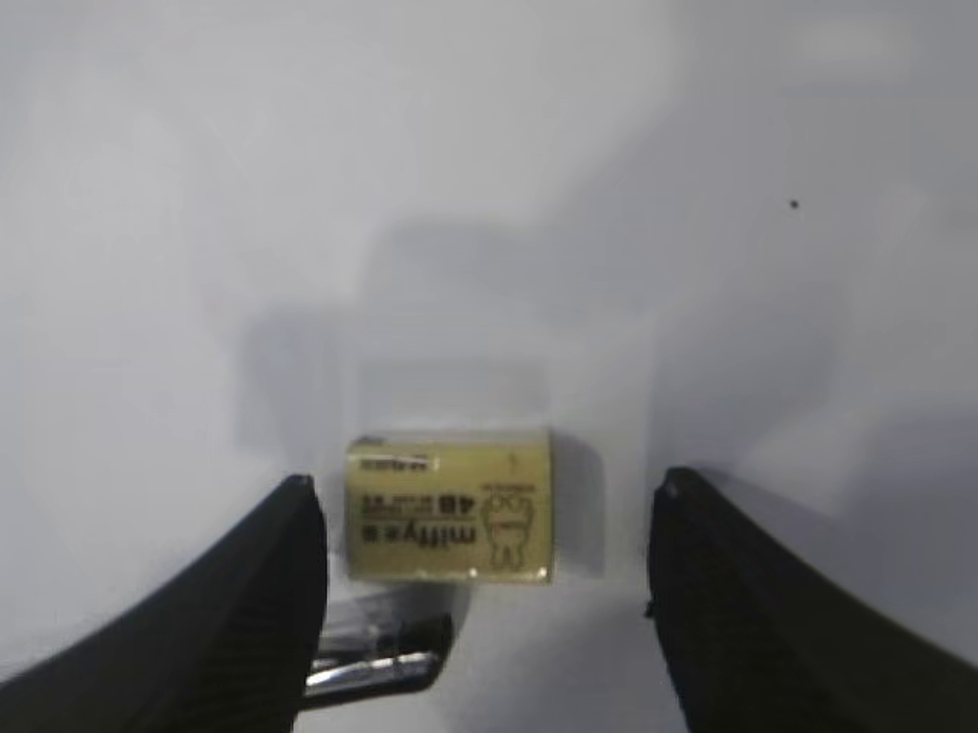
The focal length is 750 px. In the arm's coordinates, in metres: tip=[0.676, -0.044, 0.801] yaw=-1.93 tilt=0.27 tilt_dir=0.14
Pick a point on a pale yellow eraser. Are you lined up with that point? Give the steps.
Pale yellow eraser: pixel (446, 507)
Where the gripper would land: (485, 494)
Gap right in the picture ≈ -0.004 m
Gap up in the picture ≈ 0.000 m
Picture right, in the arm's axes = (cos(yaw), sin(yaw)) = (cos(-1.93), sin(-1.93)) = (-0.352, -0.936)
Picture up, in the arm's axes = (-sin(yaw), cos(yaw)) = (0.936, -0.352)
Move = gap right × picture right + gap up × picture up = -0.004 × (-0.352, -0.936) + 0.000 × (0.936, -0.352) = (0.001, 0.004) m
Goal = tip + move = (0.676, -0.044) + (0.001, 0.004) = (0.677, -0.040) m
Distance to move = √(0.001² + 0.004²) = 0.004 m
Lined up (within 0.02 m)? 0.004 < 0.02, so yes
